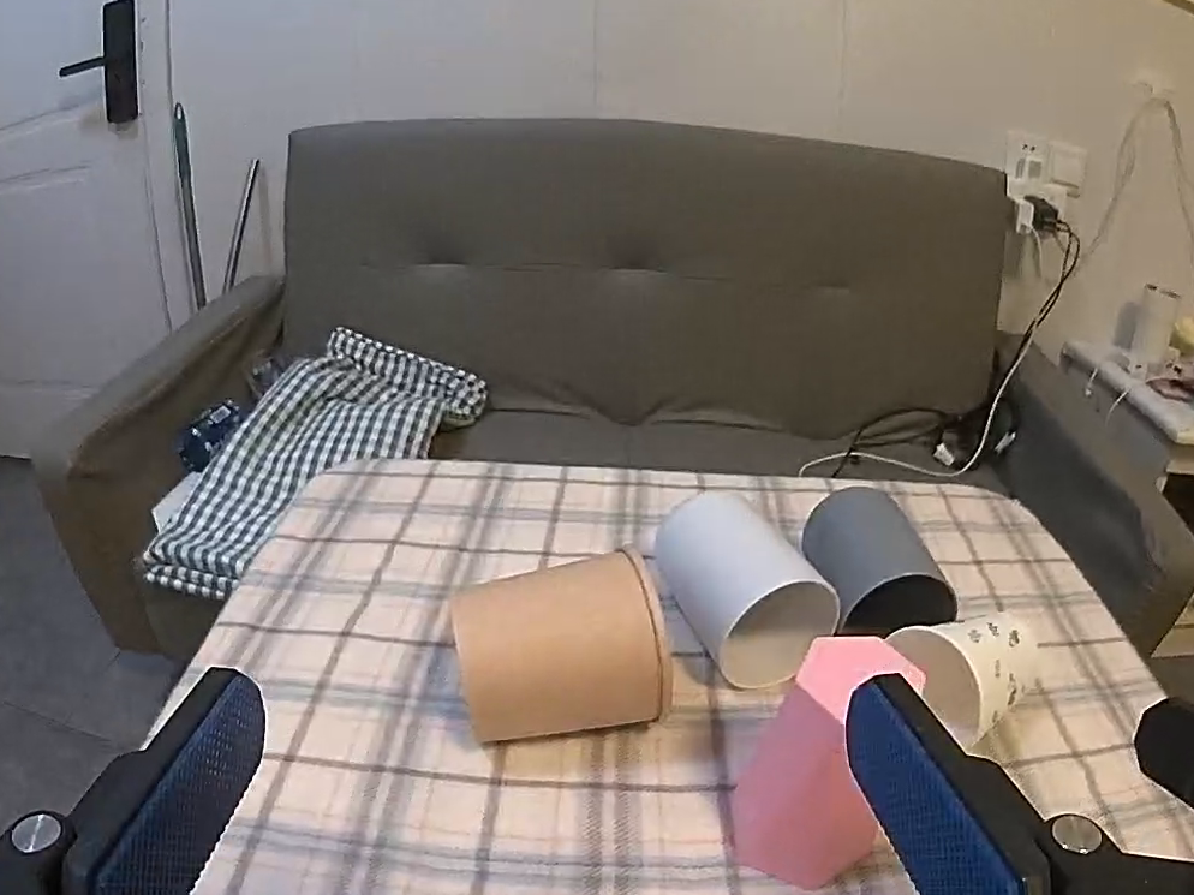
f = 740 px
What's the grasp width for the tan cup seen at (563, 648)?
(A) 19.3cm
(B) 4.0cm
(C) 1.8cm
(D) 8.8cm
(D) 8.8cm
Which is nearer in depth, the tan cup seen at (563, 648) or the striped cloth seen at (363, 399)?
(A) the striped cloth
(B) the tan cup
(B) the tan cup
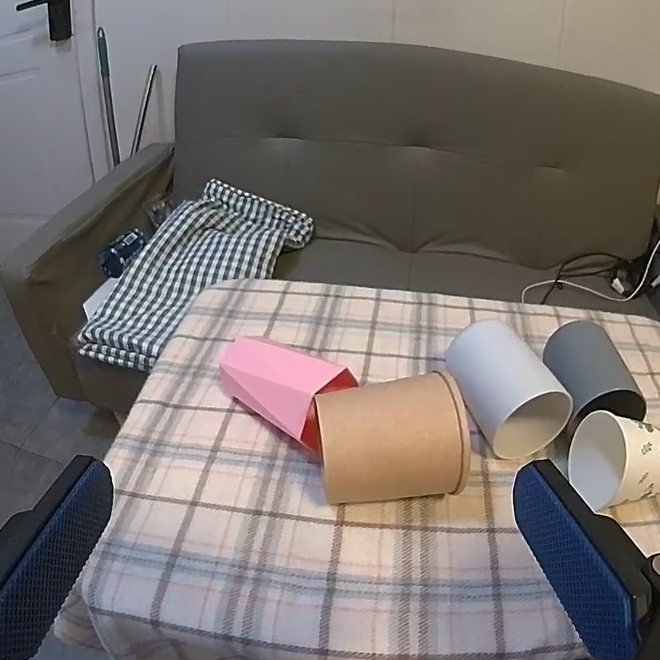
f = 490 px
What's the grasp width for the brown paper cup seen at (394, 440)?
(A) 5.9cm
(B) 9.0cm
(B) 9.0cm
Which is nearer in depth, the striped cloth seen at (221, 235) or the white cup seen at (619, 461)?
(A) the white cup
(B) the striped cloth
(A) the white cup
